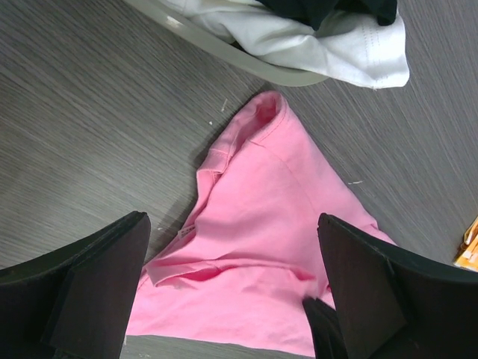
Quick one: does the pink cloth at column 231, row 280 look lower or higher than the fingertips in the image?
lower
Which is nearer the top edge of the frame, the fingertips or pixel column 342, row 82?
pixel column 342, row 82
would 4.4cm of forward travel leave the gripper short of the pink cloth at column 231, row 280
no
